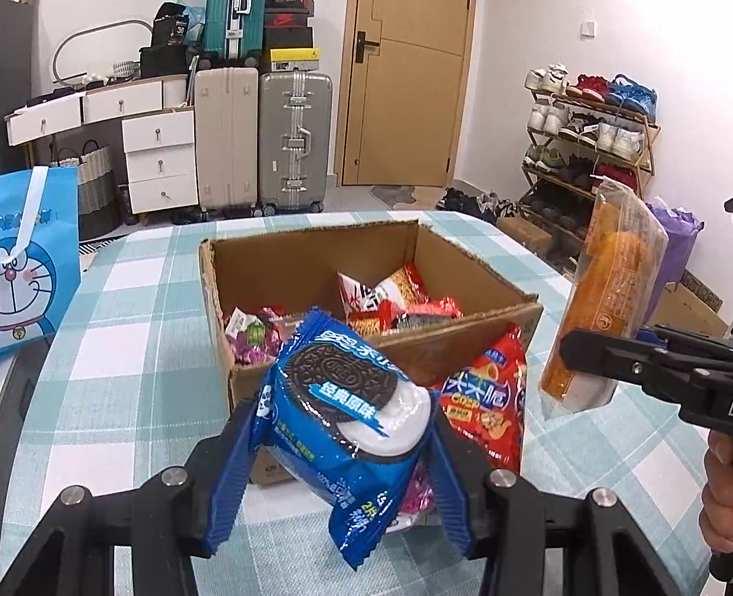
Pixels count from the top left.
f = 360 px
what is the distance from camera to the cardboard box at pixel x=467, y=331 minus the distance to the blue cookie pack at pixel x=343, y=415
(Unit: cm) No need to be exact.
12 cm.
What depth would a depth sensor at the camera report for the spot at pixel x=113, y=153 (cm)? No need to be exact.
156 cm.
Distance, the blue cookie pack at pixel x=343, y=415 to the cardboard box at pixel x=467, y=331 (cm)? No need to be exact.
14 cm.
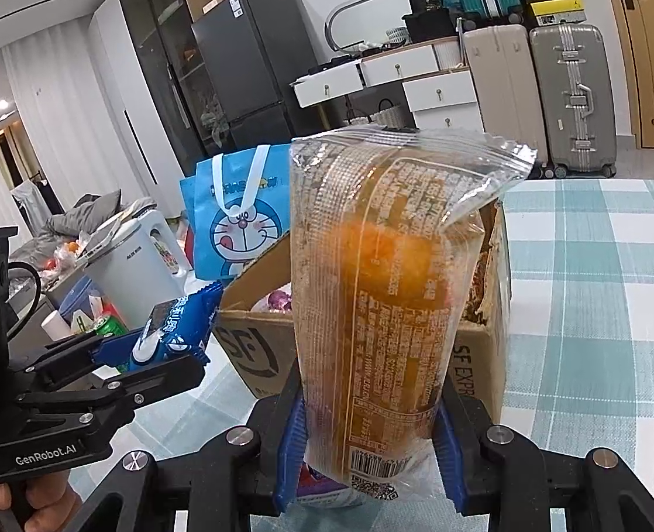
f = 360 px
What depth would a depth sensor at the camera report for the orange cake bag at pixel x=381, y=297 (cm)? No need to be exact.
8 cm.
Distance, the spot at pixel x=127, y=124 to the orange cake bag at pixel x=381, y=297 (cm)? No need to be exact.
411 cm.
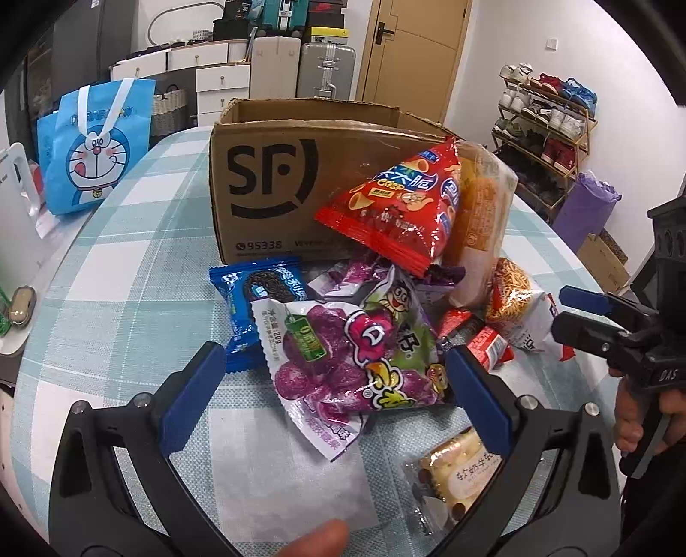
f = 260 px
What depth would a depth sensor at the camera report for the long orange pack at pixel x=479, y=223 (cm)? No need to be exact.
17 cm.
Distance, the open cardboard box at pixel x=274, y=188 to the biscuit pack at pixel x=454, y=476 (cm)? No need to be exact.
21 cm.
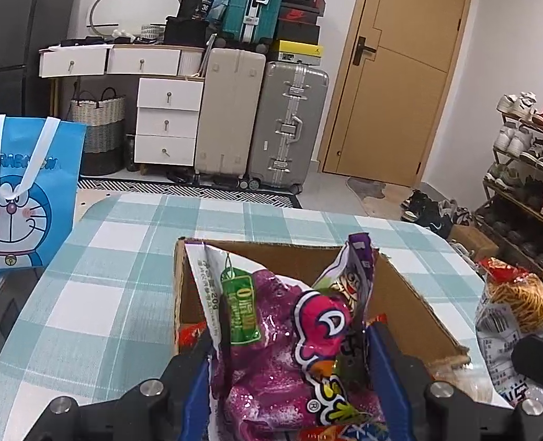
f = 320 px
What depth would a depth sensor at the camera report for the open cardboard box at pixel x=417, y=313 (cm)? No need to be exact.
26 cm.
Distance, the spot at pixel x=265, y=149 to the open cardboard box at pixel x=417, y=313 (cm)? No need to be exact.
174 cm.
